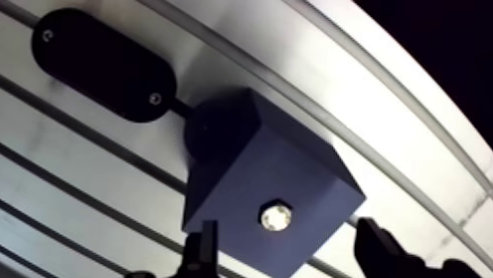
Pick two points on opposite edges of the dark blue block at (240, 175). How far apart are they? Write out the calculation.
Actual span ~ 11.0 cm
Opposite edges: (185, 136), (328, 237)
Span in pixels = sqrt((328 - 185)**2 + (237 - 136)**2) = 175 px
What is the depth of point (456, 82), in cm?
23.5
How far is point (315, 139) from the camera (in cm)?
23.5
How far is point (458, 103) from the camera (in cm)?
24.3
